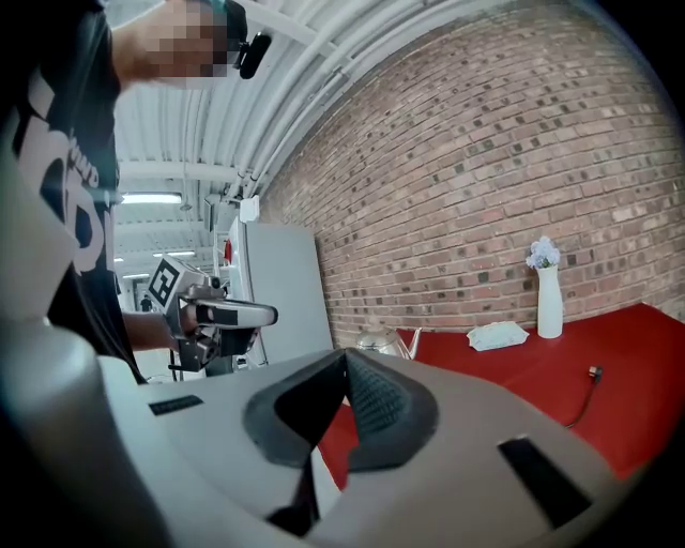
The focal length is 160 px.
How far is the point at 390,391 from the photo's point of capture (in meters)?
0.063

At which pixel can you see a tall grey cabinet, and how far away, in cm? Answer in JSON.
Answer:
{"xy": [282, 288], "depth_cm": 96.2}

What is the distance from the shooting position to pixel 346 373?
0.099 meters

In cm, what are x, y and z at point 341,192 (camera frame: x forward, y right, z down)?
(105.2, -1.2, -54.1)

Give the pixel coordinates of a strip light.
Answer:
(149,197)

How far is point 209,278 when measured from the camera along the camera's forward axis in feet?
0.692

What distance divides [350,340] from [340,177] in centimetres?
117.0

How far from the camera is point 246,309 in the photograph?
0.179 metres

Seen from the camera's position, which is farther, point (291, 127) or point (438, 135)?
point (291, 127)

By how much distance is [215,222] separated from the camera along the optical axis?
9.243 feet

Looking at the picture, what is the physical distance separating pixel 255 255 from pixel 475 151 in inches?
48.13

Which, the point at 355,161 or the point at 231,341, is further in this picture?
the point at 355,161

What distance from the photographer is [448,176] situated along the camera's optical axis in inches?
22.90

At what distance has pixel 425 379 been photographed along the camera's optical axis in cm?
6.4

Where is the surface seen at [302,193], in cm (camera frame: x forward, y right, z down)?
(141.4, -39.0, -72.8)

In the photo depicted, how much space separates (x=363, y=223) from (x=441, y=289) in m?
0.570

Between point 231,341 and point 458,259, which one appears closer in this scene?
point 231,341

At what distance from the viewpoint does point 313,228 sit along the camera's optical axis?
4.340 ft

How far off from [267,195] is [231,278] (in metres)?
1.650
